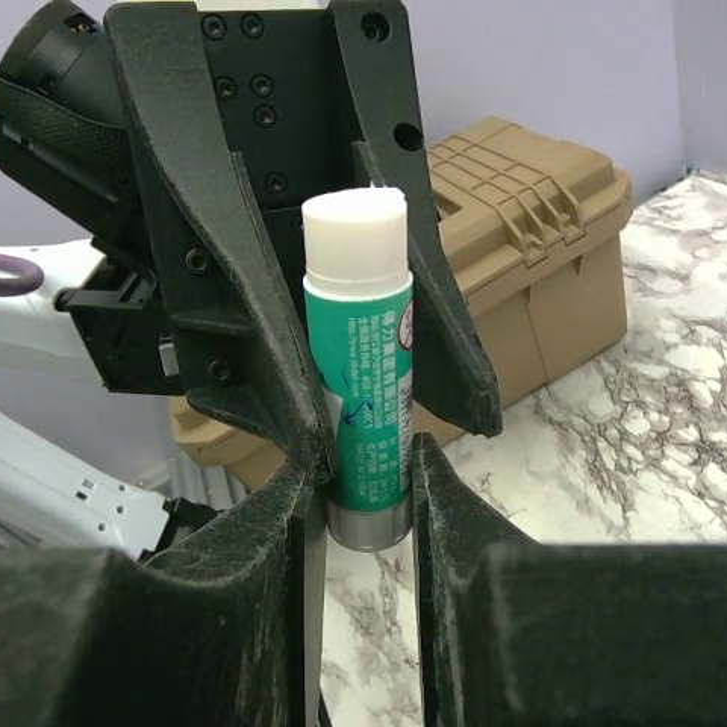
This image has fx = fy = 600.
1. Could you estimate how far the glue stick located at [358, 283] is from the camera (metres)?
0.10 metres
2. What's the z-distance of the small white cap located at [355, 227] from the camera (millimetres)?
94 millimetres
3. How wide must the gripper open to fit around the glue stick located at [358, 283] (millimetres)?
17 millimetres
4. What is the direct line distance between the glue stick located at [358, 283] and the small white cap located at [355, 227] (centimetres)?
1 centimetre
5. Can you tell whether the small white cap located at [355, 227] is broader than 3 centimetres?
no
